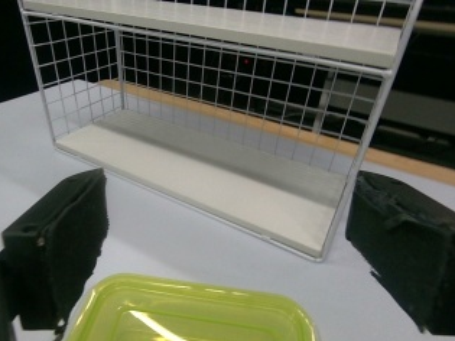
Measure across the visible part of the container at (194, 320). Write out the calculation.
True span ≈ 14.7 cm
Opposite edges: (81, 309), (304, 309)
Span in pixels = 304 - 81 = 223 px
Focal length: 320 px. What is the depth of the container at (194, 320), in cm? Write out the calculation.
Distance = focal length · true span / span in pixels = 320 · 14.7 / 223 = 21.1 cm
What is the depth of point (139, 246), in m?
0.32
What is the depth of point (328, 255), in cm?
32.1
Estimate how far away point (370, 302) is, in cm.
27.5
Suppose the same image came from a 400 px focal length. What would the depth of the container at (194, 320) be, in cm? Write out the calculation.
Distance = focal length · true span / span in pixels = 400 · 14.7 / 223 = 26.4 cm
